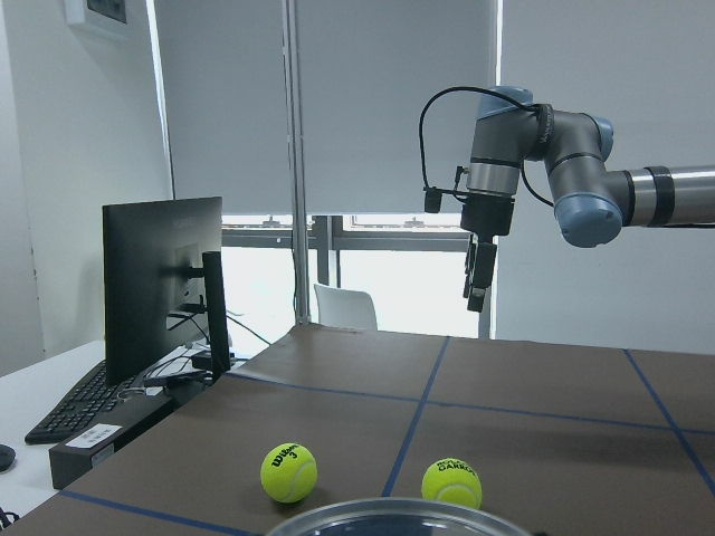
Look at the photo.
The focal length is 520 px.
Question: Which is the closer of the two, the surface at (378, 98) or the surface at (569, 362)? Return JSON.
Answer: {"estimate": "surface at (569, 362)"}

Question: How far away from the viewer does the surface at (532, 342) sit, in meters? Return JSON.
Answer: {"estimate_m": 1.43}

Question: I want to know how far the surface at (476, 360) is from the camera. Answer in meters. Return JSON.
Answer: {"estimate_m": 1.25}

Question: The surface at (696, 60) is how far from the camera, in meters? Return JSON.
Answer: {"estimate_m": 1.26}

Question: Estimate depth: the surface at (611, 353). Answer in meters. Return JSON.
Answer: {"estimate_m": 1.33}

